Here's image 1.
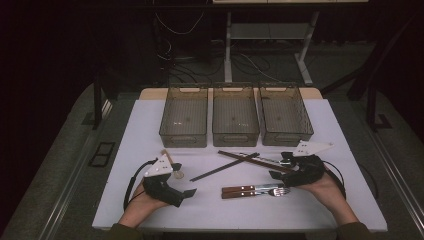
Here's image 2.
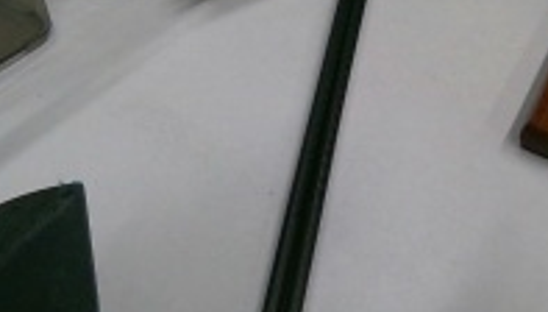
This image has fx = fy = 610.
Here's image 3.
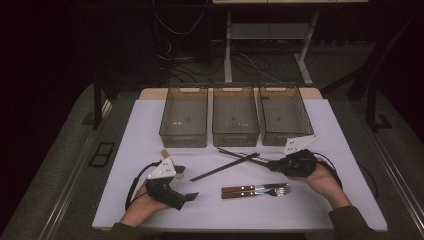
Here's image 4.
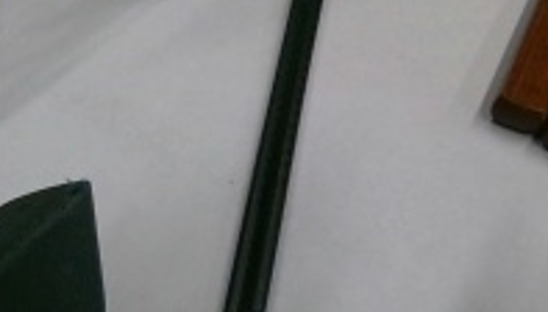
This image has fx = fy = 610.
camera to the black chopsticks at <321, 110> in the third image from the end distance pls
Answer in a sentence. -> The camera is 19.1 centimeters from the black chopsticks at <321, 110> in the third image from the end.
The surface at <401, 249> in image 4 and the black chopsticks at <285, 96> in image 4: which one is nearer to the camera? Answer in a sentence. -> The surface at <401, 249> in image 4 is nearer.
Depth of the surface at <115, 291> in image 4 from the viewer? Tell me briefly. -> 14.6 centimeters or so.
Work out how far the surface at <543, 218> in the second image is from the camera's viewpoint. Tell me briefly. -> Roughly 17.2 centimeters from the viewpoint.
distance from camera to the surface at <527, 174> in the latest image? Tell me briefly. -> 17.1 centimeters.
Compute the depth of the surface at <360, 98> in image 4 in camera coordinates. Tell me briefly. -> 18.9 centimeters or so.
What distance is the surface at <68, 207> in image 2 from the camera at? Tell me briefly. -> Maybe 8.2 centimeters.
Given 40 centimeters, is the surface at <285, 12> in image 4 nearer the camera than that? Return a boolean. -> True
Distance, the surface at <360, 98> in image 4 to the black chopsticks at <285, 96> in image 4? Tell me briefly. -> Approximately 2.4 centimeters.
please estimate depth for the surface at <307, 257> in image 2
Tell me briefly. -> Maybe 15.9 centimeters.
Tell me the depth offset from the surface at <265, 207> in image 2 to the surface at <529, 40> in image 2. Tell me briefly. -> Approximately 5.3 centimeters.
